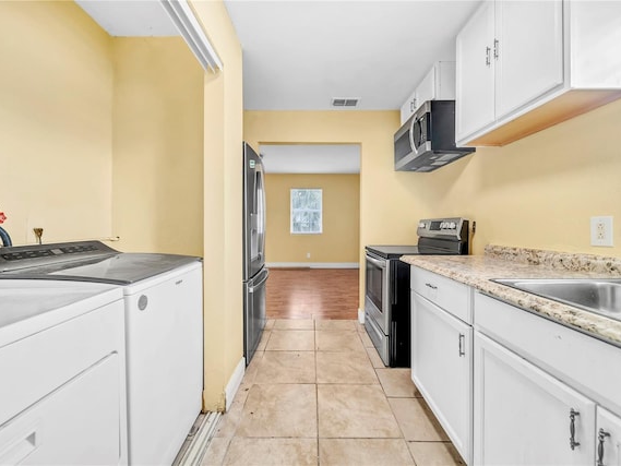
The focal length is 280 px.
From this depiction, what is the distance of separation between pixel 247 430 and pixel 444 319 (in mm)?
1213

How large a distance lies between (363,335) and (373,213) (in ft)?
4.37

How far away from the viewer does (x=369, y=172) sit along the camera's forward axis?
3.15m

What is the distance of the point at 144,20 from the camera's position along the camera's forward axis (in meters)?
1.80

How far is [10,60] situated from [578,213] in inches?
110

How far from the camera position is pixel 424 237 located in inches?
107

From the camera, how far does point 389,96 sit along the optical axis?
110 inches

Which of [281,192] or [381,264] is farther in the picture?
[281,192]

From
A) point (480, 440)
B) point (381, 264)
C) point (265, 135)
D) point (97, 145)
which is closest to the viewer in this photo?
point (480, 440)

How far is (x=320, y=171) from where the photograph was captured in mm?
7117

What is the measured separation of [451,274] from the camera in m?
1.26

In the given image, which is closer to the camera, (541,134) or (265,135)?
(541,134)

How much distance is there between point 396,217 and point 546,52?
2116 mm

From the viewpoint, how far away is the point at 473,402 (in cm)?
114

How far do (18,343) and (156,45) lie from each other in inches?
83.3

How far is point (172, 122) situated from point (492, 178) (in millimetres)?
2276

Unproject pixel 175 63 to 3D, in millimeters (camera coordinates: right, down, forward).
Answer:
(-953, -1191, 1935)

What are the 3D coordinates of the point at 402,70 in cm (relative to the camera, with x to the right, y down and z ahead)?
(77, -137, 233)

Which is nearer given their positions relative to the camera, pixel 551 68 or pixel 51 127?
pixel 551 68

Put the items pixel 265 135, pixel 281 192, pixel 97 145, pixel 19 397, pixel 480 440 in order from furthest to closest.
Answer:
pixel 281 192, pixel 265 135, pixel 97 145, pixel 480 440, pixel 19 397

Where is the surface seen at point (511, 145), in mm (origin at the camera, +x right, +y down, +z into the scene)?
(1276, -556, 1752)

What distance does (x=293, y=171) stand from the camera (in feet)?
23.1

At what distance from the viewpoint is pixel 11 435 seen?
0.57m
